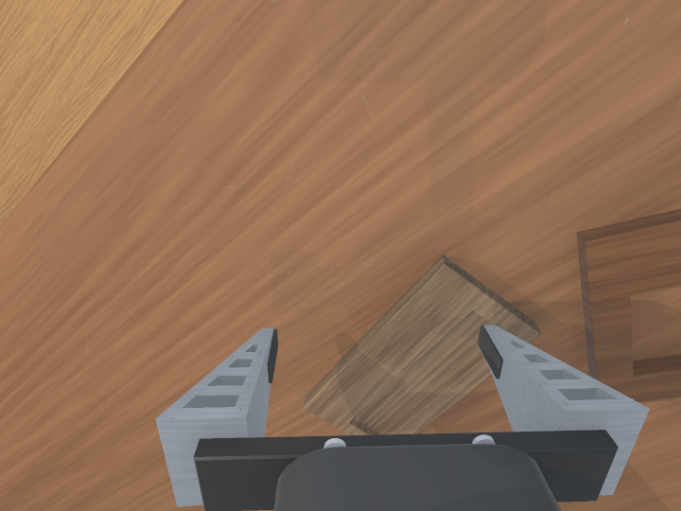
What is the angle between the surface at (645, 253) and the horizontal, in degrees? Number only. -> 0
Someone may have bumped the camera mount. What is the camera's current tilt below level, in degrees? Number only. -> 63
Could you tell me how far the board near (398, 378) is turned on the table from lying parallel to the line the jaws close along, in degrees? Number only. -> 55
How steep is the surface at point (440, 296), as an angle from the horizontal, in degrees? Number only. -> 0
